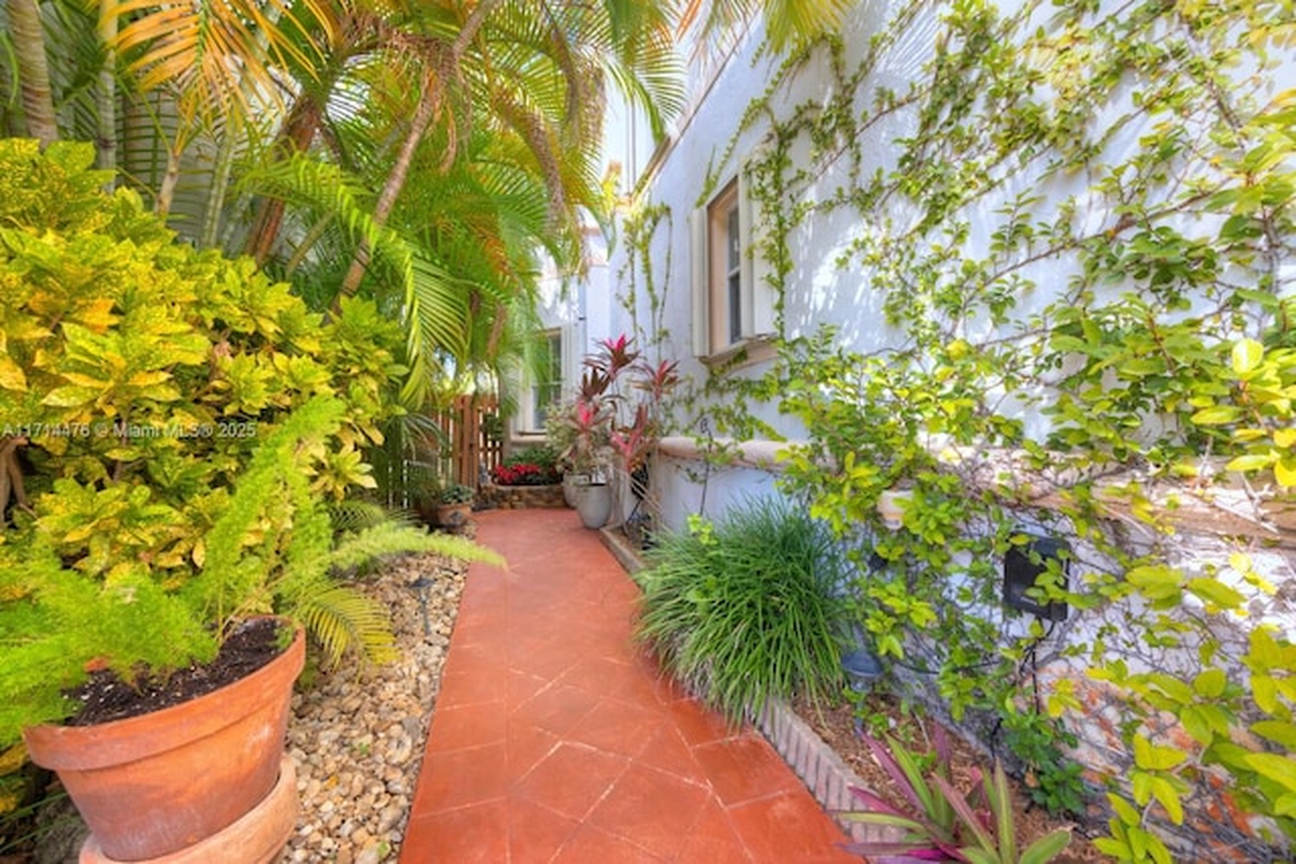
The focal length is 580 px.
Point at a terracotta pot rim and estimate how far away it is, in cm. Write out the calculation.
Location: (146, 725)
Edge pixels: (37, 763), (304, 664)
Size in pixels = √((304 - 37)² + (763 - 664)²) = 285 px
Real size ≈ 50.3 cm
Distance from the camera = focal length · real size / size in pixels = 580 · 50.3 / 285 = 102.4 cm
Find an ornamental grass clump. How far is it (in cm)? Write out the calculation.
Location: (748, 608)
Edge pixels: (693, 516), (808, 697)
Size in pixels = √((808 - 693)² + (697 - 516)²) = 214 px
Real size ≈ 68.0 cm
Distance from the camera = focal length · real size / size in pixels = 580 · 68.0 / 214 = 184.3 cm
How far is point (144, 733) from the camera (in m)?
1.04
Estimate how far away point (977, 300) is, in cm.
152.5
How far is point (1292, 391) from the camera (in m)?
0.93
